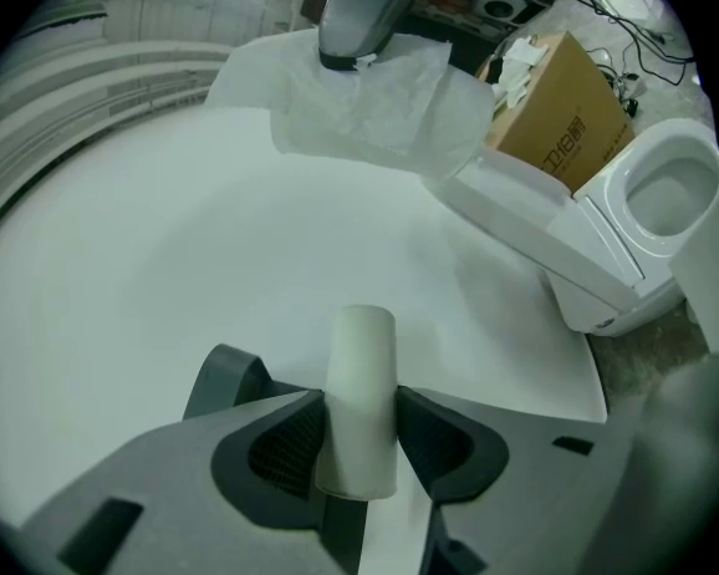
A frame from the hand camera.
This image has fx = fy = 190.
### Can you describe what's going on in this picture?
A gripper with dark pads is holding a pale cylinder over a round white surface. Some thin white, translucent material lies at the far edge of that surface, near another grey device. In the background there are a cardboard box, a white toilet and some loose cables on the floor.

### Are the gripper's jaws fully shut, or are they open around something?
They are partly open, with a pale cylinder between them.

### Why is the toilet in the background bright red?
The toilet isn't red; it's white.

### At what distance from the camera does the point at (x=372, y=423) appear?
0.087 m or so.

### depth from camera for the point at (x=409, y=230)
Approximately 0.346 m.

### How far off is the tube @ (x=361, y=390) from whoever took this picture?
Depth: 0.093 m.

